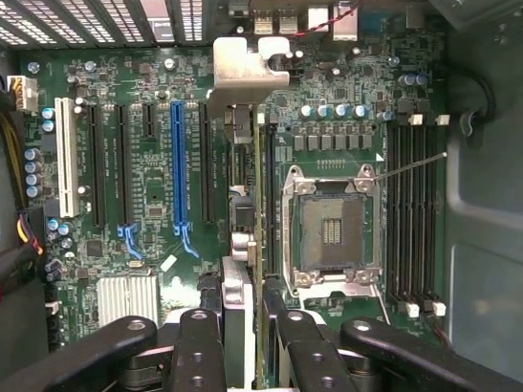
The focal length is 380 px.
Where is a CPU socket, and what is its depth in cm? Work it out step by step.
Pixel: (332, 227)
Edge pixels: (329, 178), (332, 292)
Size in the image = √((332 - 329)² + (292 - 178)²) = 114 px
Actual size ≈ 8.7 cm
Depth = focal length · actual size / size in the image = 380 · 8.7 / 114 = 29.0 cm
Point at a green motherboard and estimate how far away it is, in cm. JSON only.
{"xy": [151, 197], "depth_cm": 28.5}
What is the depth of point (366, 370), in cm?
9.6
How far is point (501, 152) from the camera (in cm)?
24.4
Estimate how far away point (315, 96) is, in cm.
28.5
